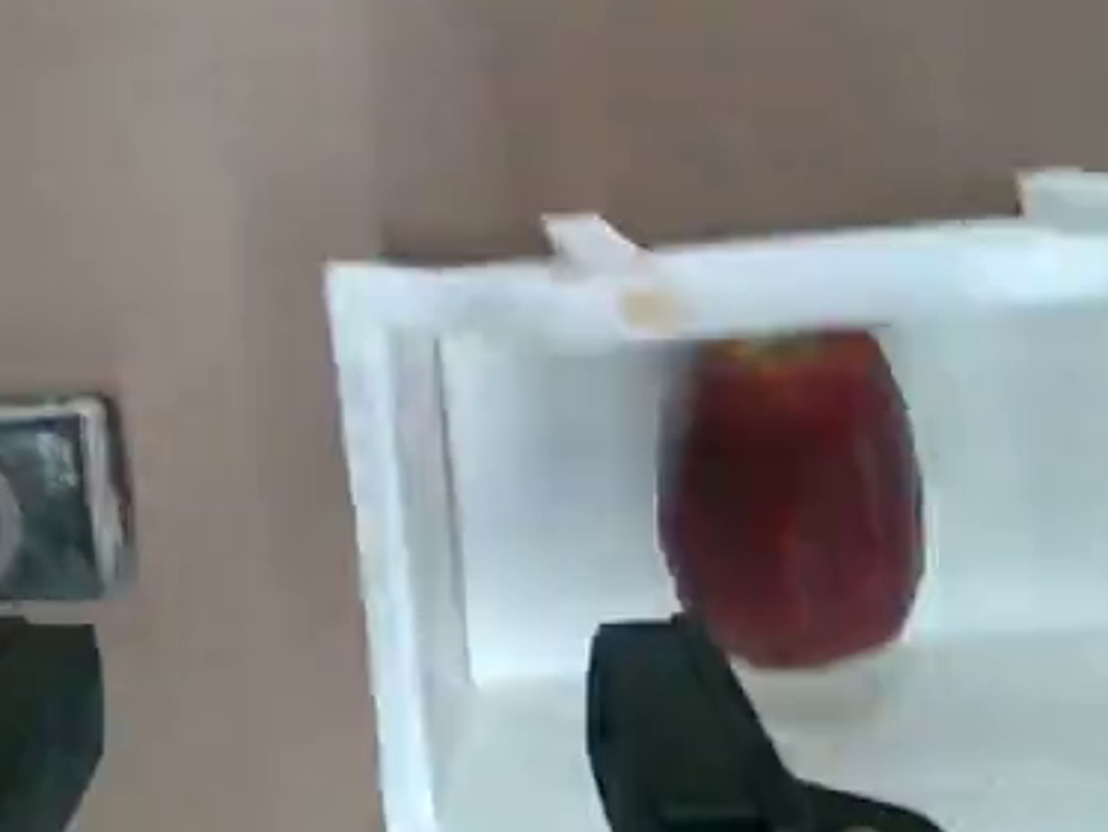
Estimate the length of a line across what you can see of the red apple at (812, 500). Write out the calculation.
True size ≈ 6.2 cm
Opposite edges: (660, 515), (917, 490)
Apparent size = √((917 - 660)² + (515 - 490)²) = 258 px
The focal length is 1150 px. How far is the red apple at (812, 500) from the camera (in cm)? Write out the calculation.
Distance from the camera = focal length · true size / apparent size = 1150 · 6.2 / 258 = 27.6 cm
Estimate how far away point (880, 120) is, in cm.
31.9
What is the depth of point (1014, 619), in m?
0.34
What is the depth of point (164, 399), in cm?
33.3
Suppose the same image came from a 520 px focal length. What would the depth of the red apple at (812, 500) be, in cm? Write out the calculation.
Distance from the camera = focal length · true size / apparent size = 520 · 6.2 / 258 = 12.5 cm
